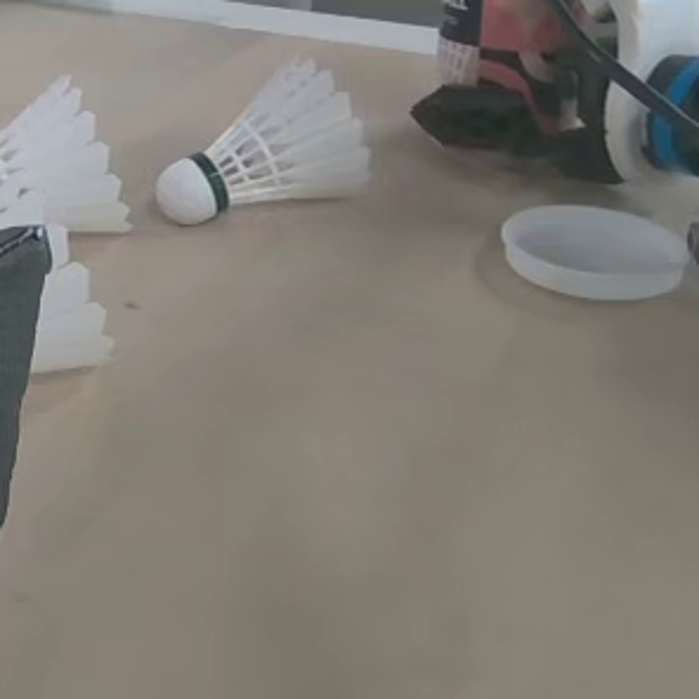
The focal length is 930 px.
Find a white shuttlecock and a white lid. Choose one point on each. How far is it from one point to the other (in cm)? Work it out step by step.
White shuttlecock: at (294, 147), depth ~ 37.6 cm
White lid: at (577, 249), depth ~ 35.8 cm
Difference in the image plane ~ 11.7 cm
Depth difference = 37.6 - 35.8 = 1.8 cm
Distance = sqrt(difference in the image plane**2 + depth difference**2) = sqrt(11.7**2 + 1.8**2) = 11.8 cm
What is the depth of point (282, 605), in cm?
18.7
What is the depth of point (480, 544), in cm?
20.8
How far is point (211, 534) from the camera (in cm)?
20.6
